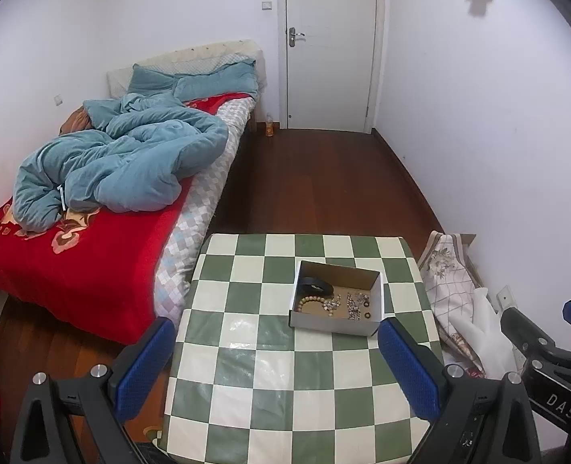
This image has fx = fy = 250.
shallow white cardboard box position in the image - column 336, row 305
the surface at column 177, row 75 to the green-and-cream checkered table located at column 257, row 383 dist - 2410 mm
measured distance the surface at column 253, row 364 to the surface at column 362, row 142 - 2238 mm
